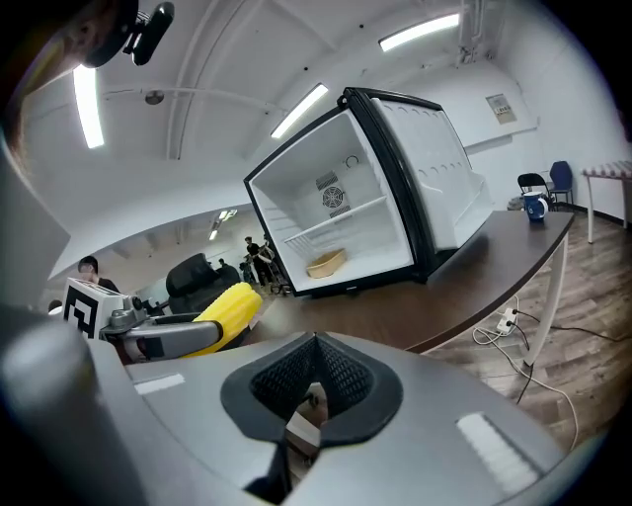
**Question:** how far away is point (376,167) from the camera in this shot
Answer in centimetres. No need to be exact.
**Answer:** The depth is 31 centimetres.

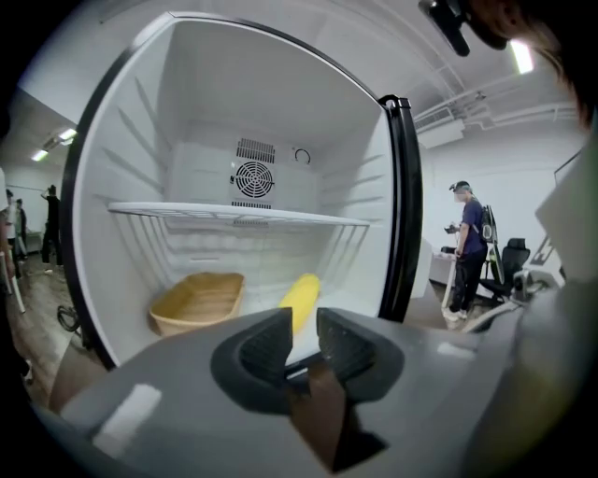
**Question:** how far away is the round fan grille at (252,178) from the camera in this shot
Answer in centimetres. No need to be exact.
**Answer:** The depth is 29 centimetres.

